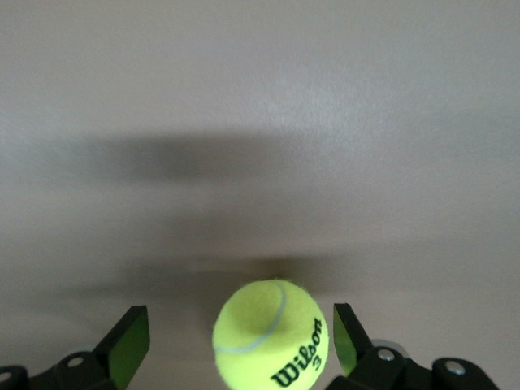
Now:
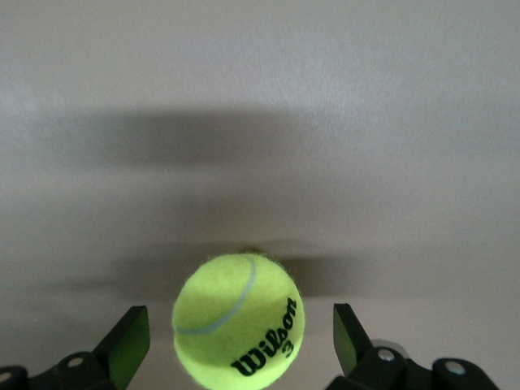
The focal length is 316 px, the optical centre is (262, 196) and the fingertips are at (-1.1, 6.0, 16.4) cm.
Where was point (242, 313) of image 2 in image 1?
[277, 333]
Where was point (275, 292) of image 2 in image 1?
[304, 313]
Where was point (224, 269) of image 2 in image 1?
[259, 294]
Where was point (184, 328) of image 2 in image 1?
[227, 348]
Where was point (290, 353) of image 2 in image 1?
[319, 367]
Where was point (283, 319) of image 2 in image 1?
[312, 337]
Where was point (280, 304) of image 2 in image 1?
[309, 323]
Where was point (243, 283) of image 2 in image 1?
[276, 306]
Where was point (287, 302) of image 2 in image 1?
[314, 322]
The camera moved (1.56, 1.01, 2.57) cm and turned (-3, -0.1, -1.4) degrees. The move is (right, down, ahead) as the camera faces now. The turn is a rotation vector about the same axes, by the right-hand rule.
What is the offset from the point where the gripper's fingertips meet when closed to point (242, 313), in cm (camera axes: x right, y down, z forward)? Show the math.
Match in image 1: (277, 333)
Lens distortion: small
Corrected for the turn = (277, 333) rotated by (3, 0.1, 1.4) degrees = (274, 314)
Shift in x = 274 − 242 = 32 px
Pixels from centre = 274 − 262 = 12 px
Depth = (focal length × move right − pixels from centre × move ahead) ÷ shift = (316 × 1.56 − 12 × 2.57) ÷ 32 = (492.96 − 30.84) ÷ 32 = 462.12 ÷ 32 = 14.4 cm
Right of the camera = (x − centre x) × depth ÷ focal length = (242 − 262) × 14.4 ÷ 316 = -0.9 cm
Down from the camera = (y − centre y) × depth ÷ focal length = (313 − 196) × 14.4 ÷ 316 = 5.3 cm
From the fingertips = (right, down, depth) − fingertips = (-0.9, 5.3, 14.4) − (-1.1, 6.0, 16.4) = (0.2, -0.7, -2.0) cm
Would the fingertips close on that exact spot? yes
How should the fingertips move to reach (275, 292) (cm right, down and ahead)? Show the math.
Match in image 1: (304, 313)
Lens distortion: small
Corrected for the turn = (304, 313) rotated by (3, 0.1, 1.4) degrees = (301, 296)
Shift in x = 301 − 275 = 26 px
Pixels from centre = 301 − 262 = 39 px
Depth = (focal length × move right − pixels from centre × move ahead) ÷ shift = (316 × 1.56 − 39 × 2.57) ÷ 26 = (492.96 − 100.23) ÷ 26 = 392.73 ÷ 26 = 15.1 cm
Right of the camera = (x − centre x) × depth ÷ focal length = (275 − 262) × 15.1 ÷ 316 = 0.6 cm
Down from the camera = (y − centre y) × depth ÷ focal length = (292 − 196) × 15.1 ÷ 316 = 4.6 cm
From the fingertips = (right, down, depth) − fingertips = (0.6, 4.6, 15.1) − (-1.1, 6.0, 16.4) = (1.7, -1.4, -1.3) cm
Would the fingertips close on that exact spot? maybe
